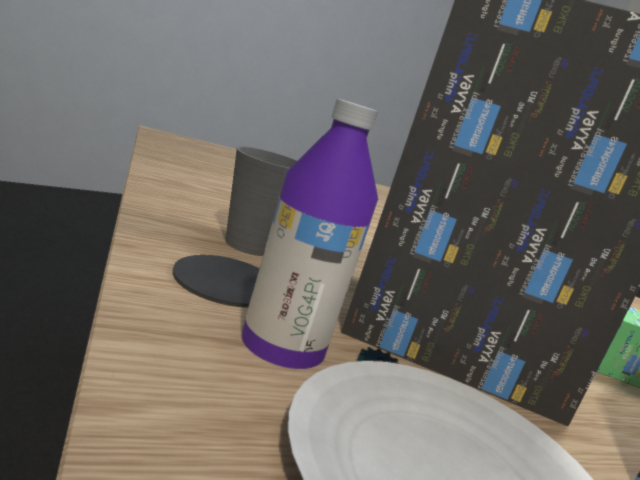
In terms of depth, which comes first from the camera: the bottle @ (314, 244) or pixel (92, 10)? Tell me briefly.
Looks like the bottle @ (314, 244).
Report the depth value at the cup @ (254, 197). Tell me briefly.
It's roughly 543 mm from the lens.
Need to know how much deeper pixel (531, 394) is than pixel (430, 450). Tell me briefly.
92 mm farther.
